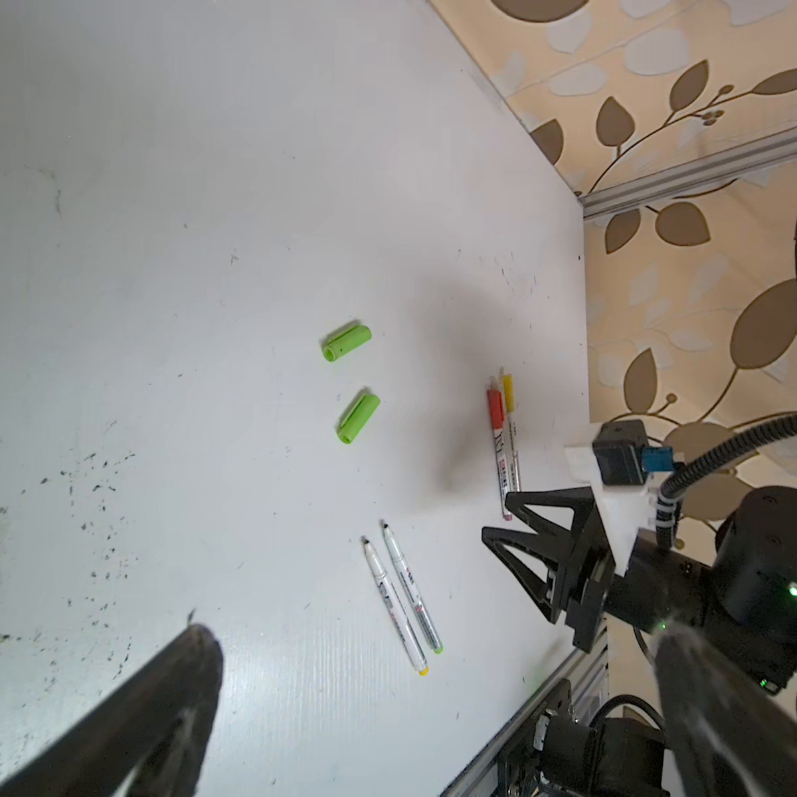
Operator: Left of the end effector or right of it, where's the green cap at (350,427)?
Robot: Easy: left.
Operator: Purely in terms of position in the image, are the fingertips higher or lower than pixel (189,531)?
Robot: In the image, the fingertips appear lower than pixel (189,531).
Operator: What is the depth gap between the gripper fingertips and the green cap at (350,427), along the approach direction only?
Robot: Roughly 209 millimeters ahead of the tips.
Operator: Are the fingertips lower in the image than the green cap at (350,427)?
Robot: Yes.
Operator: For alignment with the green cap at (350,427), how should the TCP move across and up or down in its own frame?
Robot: Go 63 millimeters left and 72 millimeters down.
